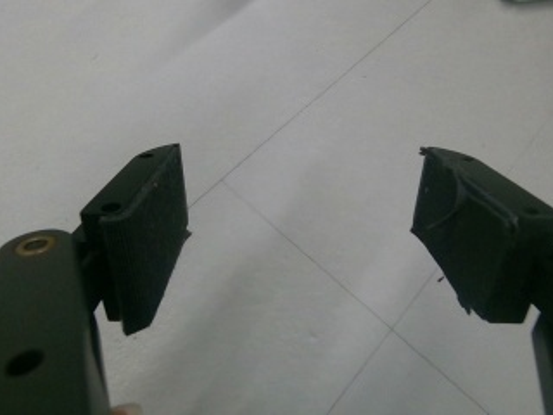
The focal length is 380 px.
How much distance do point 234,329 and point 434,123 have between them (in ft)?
0.438

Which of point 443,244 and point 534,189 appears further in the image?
point 534,189

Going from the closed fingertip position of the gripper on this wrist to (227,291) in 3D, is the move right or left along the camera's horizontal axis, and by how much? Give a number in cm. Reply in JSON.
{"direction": "left", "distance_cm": 2.4}

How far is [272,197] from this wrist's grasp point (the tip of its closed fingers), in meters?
0.056

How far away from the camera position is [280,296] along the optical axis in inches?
5.71

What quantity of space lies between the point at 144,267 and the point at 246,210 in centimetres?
8.0

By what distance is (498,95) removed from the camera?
190 mm

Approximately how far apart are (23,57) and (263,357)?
0.639 ft

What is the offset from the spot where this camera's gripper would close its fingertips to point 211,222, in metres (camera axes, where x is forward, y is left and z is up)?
(0.051, 0.032, -0.011)

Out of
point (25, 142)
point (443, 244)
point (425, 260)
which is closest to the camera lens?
point (443, 244)

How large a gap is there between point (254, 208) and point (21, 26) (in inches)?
6.74

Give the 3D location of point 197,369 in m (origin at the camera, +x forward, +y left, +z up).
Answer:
(0.133, 0.028, -0.058)

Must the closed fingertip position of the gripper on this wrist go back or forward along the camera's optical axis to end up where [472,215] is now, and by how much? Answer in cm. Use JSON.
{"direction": "back", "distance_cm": 2.1}

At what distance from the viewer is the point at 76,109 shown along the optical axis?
0.182m

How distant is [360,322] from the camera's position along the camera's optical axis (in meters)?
0.141

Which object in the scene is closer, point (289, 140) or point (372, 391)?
point (372, 391)

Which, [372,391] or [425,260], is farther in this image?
[425,260]

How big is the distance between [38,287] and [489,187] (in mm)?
94

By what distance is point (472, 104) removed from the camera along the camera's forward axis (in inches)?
7.38

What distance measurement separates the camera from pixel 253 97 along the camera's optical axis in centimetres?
18.8

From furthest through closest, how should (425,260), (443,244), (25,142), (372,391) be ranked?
1. (25,142)
2. (425,260)
3. (372,391)
4. (443,244)

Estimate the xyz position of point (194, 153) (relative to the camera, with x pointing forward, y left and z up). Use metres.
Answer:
(0.173, 0.038, 0.025)

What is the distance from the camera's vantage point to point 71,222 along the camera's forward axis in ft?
0.514

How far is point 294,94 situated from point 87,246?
13.7cm

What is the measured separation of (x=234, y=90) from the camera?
0.190 m

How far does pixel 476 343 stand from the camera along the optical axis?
138mm

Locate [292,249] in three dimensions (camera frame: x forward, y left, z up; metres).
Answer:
(0.154, -0.007, -0.017)
